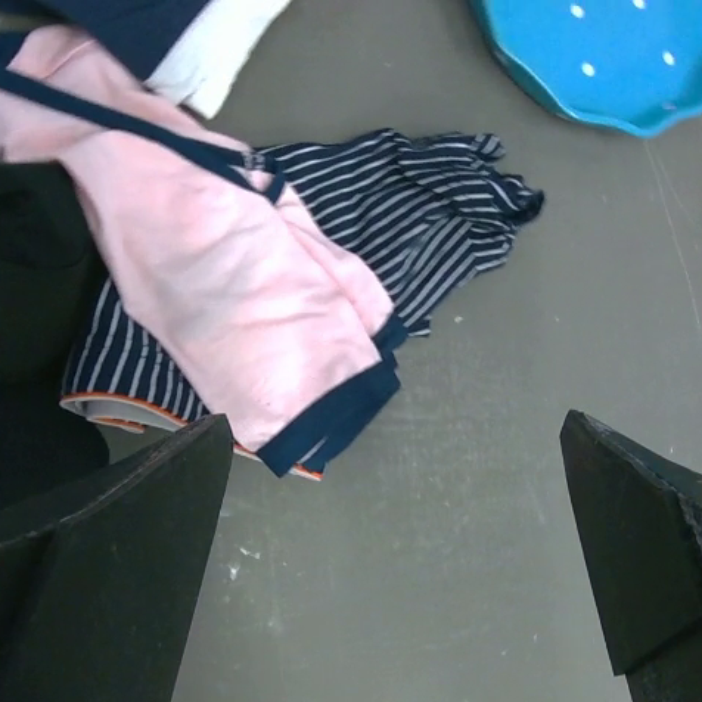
Q1. Should a rope on the black cloth at [6, 269] be pulled rightwards to centre it in the frame?
A1. yes

Q2. Pushing it away from the image centre, which direction does the black cloth at [6, 269] go: right or left?
A2. left

